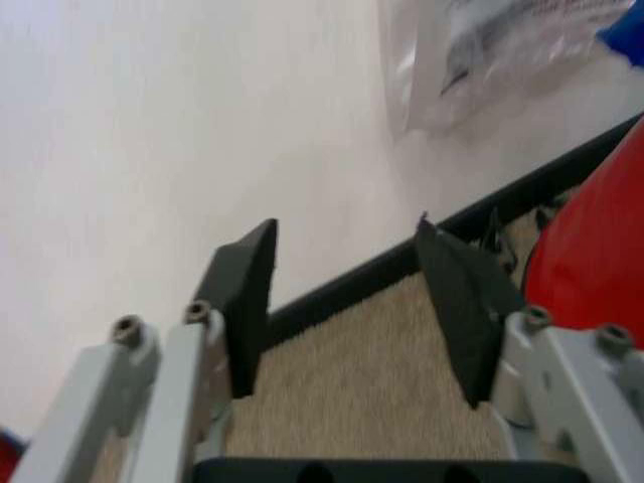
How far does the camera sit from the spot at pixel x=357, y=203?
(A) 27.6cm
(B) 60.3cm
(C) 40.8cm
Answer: C
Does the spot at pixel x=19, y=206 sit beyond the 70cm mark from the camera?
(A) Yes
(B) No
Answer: B
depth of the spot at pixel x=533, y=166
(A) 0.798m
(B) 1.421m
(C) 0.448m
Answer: C
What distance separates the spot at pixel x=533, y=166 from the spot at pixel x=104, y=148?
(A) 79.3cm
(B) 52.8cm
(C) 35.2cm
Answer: B
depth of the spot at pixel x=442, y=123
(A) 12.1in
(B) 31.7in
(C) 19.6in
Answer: A
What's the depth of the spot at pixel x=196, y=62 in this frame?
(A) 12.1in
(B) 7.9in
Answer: A
